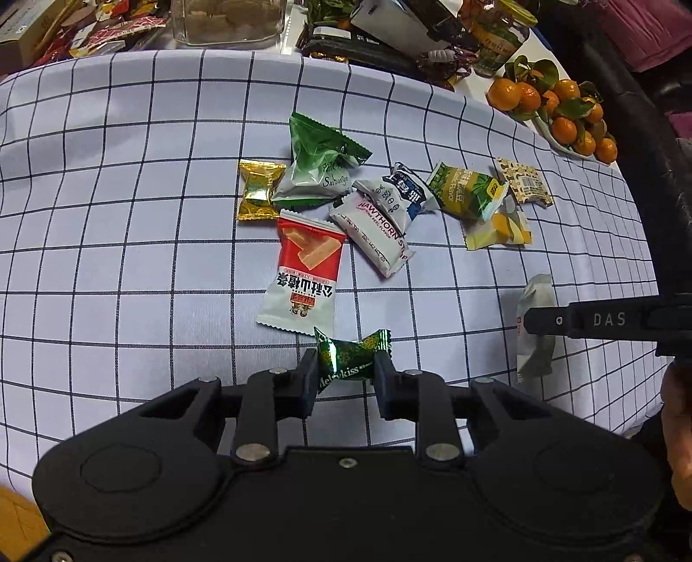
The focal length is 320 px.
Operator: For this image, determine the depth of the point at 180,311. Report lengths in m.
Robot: It's 0.187 meters away.
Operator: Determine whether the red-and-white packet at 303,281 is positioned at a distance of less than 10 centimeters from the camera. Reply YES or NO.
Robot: NO
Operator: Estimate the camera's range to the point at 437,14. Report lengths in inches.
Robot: Depth: 9.5 inches.
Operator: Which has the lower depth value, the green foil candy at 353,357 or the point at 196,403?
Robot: The point at 196,403 sits closer.
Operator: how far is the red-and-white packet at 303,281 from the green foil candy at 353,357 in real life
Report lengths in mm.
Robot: Close to 69 millimeters.
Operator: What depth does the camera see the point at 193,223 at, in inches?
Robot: Somewhere near 8.1 inches.
